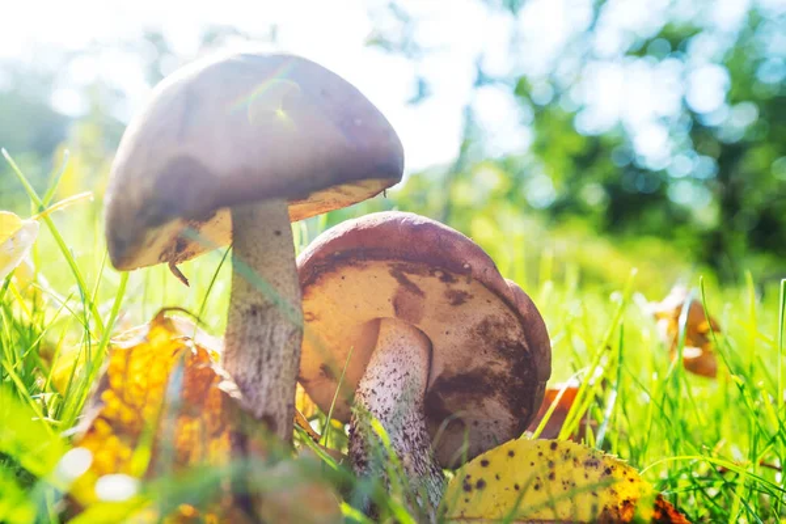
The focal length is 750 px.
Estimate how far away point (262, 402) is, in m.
0.189
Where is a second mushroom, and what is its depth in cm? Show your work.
Position in the image: (418, 343)
Opposite edges: (337, 225), (489, 448)
Apparent size = √((489 - 337)² + (448 - 225)²) = 270 px
Actual size ≈ 9.1 cm
Depth = focal length × actual size / apparent size = 750 × 9.1 / 270 = 25.3 cm
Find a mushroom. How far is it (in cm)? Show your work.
Position in the image: (248, 194)
Opposite edges: (256, 53), (256, 417)
Apparent size = 417 - 53 = 364 px
Actual size ≈ 8.9 cm
Depth = focal length × actual size / apparent size = 750 × 8.9 / 364 = 18.3 cm
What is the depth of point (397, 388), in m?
0.246
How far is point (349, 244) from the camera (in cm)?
22.4
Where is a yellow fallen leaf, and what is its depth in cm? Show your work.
Position in the image: (157, 408)
Opposite edges: (84, 505), (207, 337)
Apparent size = √((207 - 84)² + (505 - 337)²) = 208 px
Actual size ≈ 4.9 cm
Depth = focal length × actual size / apparent size = 750 × 4.9 / 208 = 17.7 cm
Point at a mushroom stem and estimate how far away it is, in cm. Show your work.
Position in the image: (263, 313)
Opposite edges: (258, 203), (271, 431)
Apparent size = √((271 - 258)² + (431 - 203)²) = 228 px
Actual size ≈ 6.1 cm
Depth = focal length × actual size / apparent size = 750 × 6.1 / 228 = 20.1 cm
